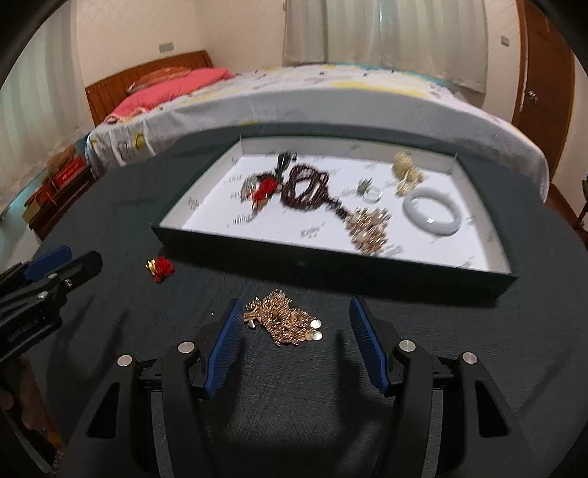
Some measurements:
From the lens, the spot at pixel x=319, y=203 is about 23.0 cm away.
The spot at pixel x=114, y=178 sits 39.2 cm from the camera.
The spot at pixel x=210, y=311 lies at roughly 16.1 cm from the camera.
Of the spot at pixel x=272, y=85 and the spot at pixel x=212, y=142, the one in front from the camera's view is the spot at pixel x=212, y=142.
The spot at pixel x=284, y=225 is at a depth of 21.6 cm.
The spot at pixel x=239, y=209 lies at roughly 24.0 cm from the camera.
